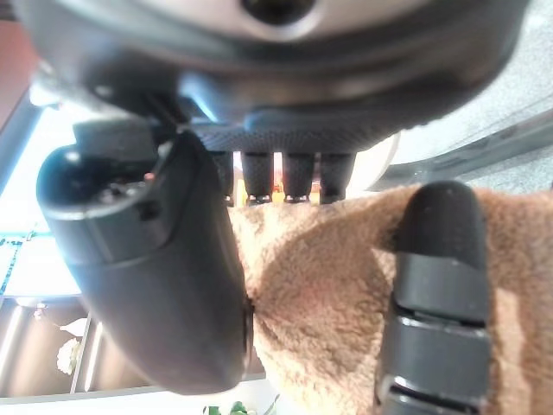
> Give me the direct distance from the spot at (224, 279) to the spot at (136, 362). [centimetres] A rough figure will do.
Approximately 3 cm
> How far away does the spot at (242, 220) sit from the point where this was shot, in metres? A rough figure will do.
Approximately 0.12 m
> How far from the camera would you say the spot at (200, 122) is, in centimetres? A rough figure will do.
Approximately 6 cm
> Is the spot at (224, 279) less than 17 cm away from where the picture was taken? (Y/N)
Y
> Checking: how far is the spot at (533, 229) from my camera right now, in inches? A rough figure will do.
Approximately 3 in
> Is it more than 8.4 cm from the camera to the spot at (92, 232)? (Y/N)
N
